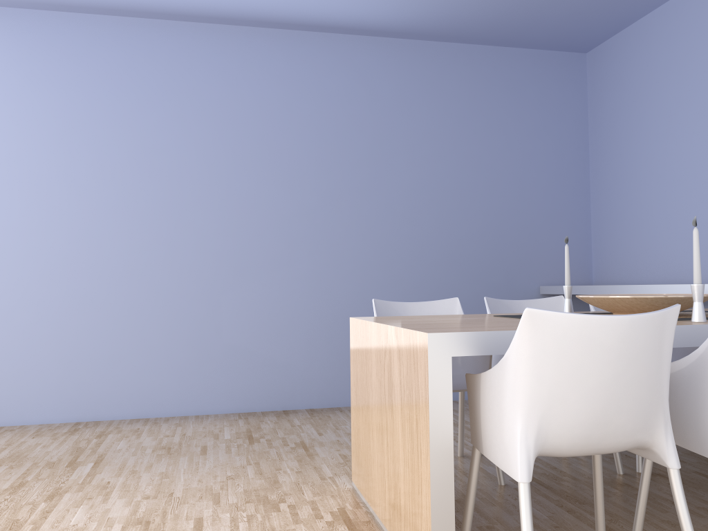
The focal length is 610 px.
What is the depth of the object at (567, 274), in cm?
275.2
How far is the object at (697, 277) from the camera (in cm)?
201.1
